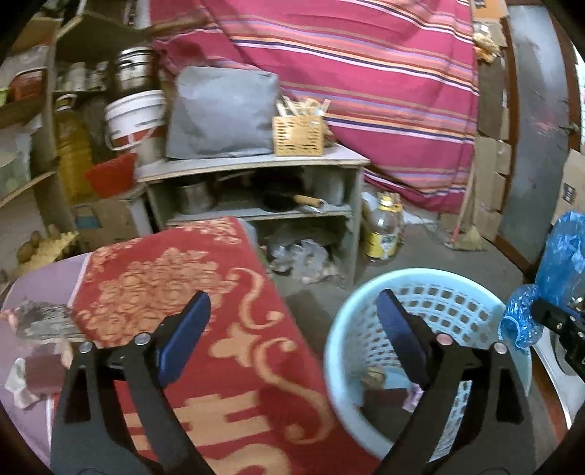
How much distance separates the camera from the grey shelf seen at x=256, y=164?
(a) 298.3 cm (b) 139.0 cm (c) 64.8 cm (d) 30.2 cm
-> c
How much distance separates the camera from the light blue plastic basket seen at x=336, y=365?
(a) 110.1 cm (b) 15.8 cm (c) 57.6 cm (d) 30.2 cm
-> b
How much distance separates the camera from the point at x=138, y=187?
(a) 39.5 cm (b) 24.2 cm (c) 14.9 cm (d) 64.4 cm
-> d
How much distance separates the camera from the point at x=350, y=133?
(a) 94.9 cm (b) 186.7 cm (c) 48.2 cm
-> a
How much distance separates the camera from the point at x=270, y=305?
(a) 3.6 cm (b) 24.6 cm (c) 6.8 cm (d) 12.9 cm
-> b
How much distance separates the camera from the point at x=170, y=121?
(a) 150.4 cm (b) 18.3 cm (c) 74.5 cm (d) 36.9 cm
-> c
